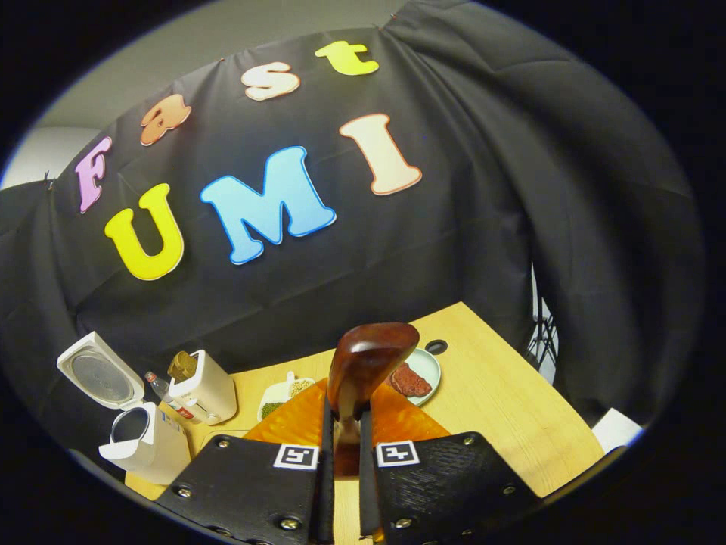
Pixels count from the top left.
Question: Estimate the distance that separates the spot at pixel <438, 288> and the spot at pixel <271, 327>. Use cm. Roughly is fine. Answer in a sentence.
Answer: It's about 58 cm.

Question: Which is the more faraway one, the spot at pixel <438, 288> or the spot at pixel <351, 348>? Answer in a sentence.
Answer: The spot at pixel <438, 288> lies farther out.

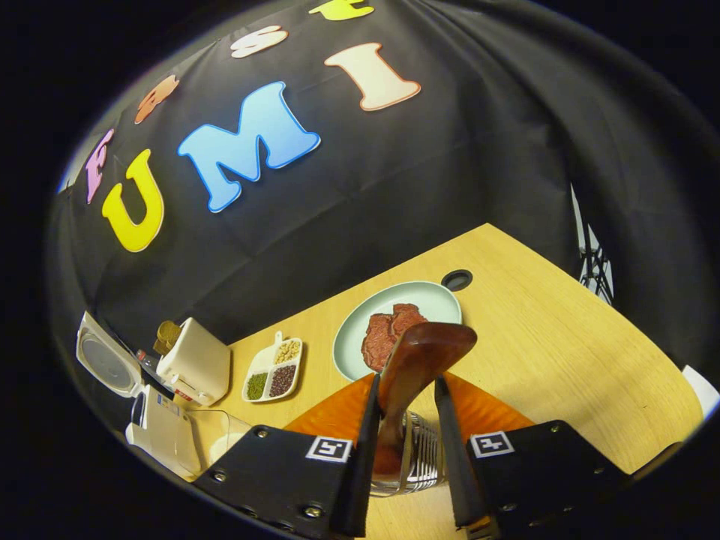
Question: Estimate the distance that separates the spot at pixel <233, 404> and the spot at pixel <288, 337>. Use cm. Roughly is fine. Answer in a sentence.
Answer: It's about 23 cm.

Question: Which is the more faraway one, the spot at pixel <247, 182> or the spot at pixel <233, 404>? Answer in a sentence.
Answer: The spot at pixel <247, 182> lies farther out.

